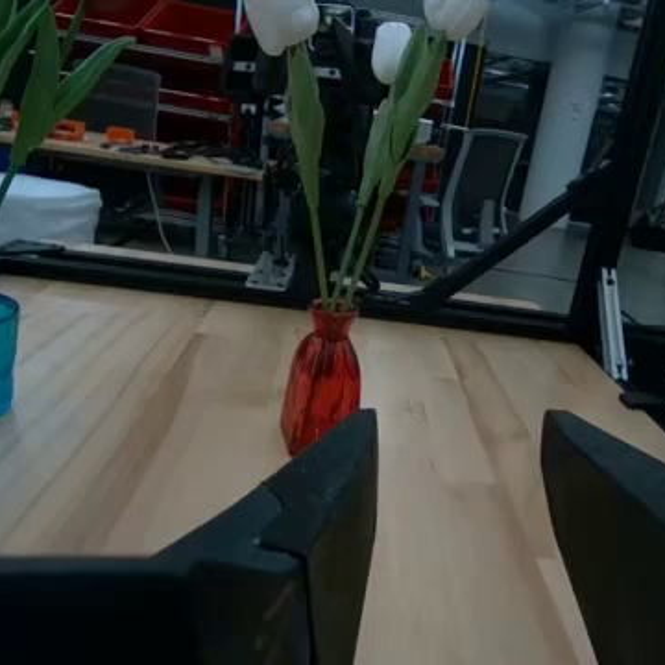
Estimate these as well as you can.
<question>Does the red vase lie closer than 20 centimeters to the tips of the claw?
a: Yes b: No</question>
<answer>b</answer>
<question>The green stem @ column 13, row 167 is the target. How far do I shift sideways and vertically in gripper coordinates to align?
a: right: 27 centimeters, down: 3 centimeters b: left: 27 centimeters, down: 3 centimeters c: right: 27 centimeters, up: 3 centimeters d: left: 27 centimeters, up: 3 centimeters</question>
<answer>d</answer>
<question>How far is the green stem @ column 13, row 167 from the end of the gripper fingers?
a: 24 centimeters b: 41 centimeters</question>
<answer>b</answer>
